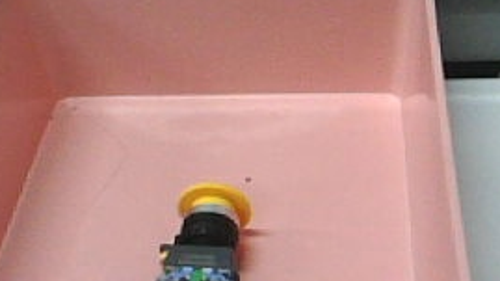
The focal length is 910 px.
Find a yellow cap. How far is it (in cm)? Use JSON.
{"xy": [207, 192], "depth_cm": 46.7}
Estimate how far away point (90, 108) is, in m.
0.58
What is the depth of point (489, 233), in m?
0.48
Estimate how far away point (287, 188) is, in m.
0.51
